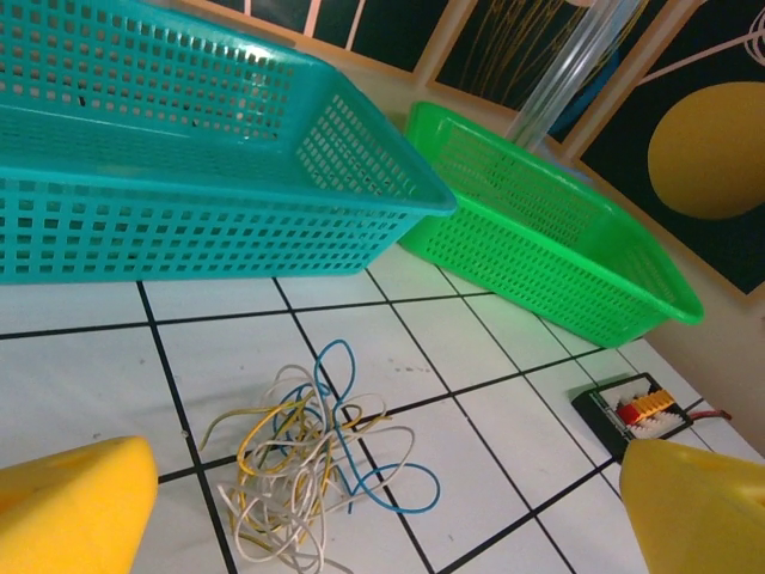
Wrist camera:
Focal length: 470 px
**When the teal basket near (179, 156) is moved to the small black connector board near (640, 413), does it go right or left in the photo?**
Right.

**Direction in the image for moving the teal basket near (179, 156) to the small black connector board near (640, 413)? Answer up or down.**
Down.

